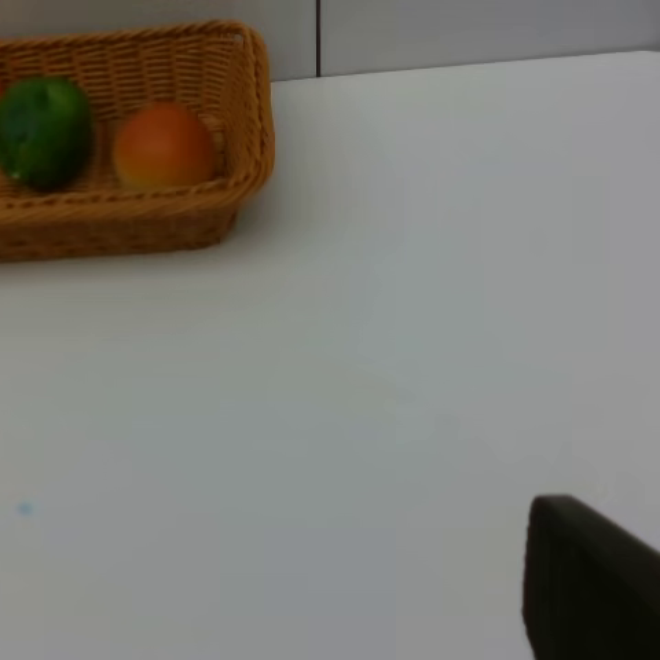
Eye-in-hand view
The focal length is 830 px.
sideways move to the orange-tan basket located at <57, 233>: left by 101mm
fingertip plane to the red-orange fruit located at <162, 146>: 429mm
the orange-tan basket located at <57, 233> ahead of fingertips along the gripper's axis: 391mm
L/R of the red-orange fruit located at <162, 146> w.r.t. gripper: left
